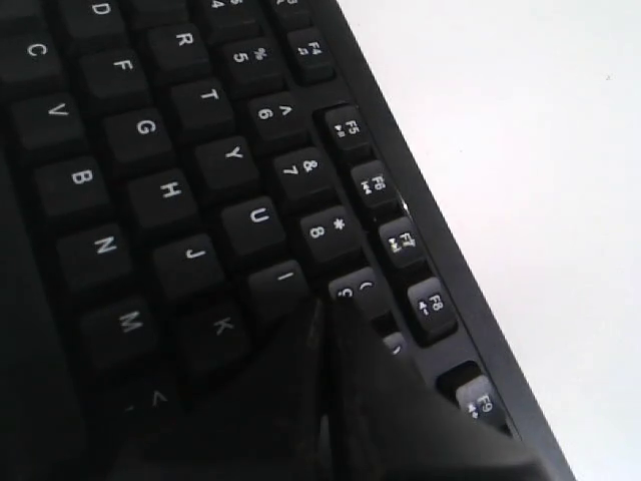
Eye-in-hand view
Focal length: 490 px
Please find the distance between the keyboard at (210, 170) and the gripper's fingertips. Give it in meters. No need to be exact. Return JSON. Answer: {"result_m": 0.06}
